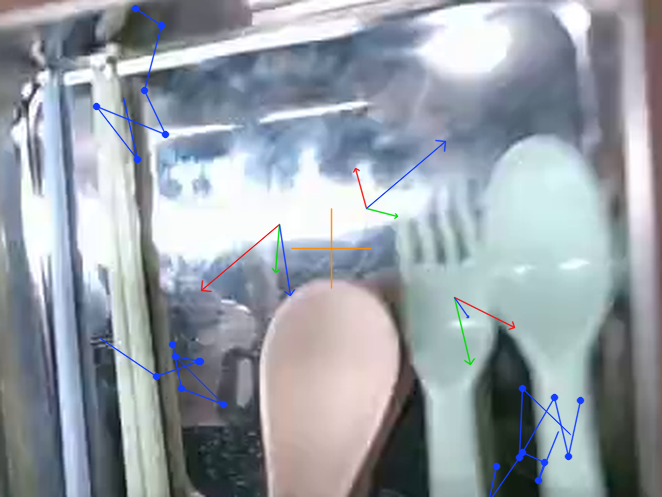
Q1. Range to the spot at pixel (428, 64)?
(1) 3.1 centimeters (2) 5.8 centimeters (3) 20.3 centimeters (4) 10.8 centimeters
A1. 3

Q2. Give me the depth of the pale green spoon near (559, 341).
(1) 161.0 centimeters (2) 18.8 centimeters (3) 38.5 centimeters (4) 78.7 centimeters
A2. 2

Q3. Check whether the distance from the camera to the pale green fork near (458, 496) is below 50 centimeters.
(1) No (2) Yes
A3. 2

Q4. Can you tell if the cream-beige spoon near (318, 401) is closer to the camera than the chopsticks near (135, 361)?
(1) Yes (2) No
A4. 1

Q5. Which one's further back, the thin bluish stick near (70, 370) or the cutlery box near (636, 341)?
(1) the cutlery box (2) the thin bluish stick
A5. 2

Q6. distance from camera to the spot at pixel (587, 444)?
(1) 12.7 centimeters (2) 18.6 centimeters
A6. 2

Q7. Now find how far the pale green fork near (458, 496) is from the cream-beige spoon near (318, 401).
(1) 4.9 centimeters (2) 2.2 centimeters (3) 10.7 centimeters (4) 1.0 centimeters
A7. 1

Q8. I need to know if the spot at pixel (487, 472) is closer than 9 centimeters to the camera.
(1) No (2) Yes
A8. 1

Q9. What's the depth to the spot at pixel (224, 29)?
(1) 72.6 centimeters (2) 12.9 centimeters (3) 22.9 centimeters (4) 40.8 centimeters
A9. 3

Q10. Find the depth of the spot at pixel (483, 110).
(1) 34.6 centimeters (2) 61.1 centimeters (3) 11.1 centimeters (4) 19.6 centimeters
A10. 4

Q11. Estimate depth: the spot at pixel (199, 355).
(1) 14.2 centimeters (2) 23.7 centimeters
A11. 2

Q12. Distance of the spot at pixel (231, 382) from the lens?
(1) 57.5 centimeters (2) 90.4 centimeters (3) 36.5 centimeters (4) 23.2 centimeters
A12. 4

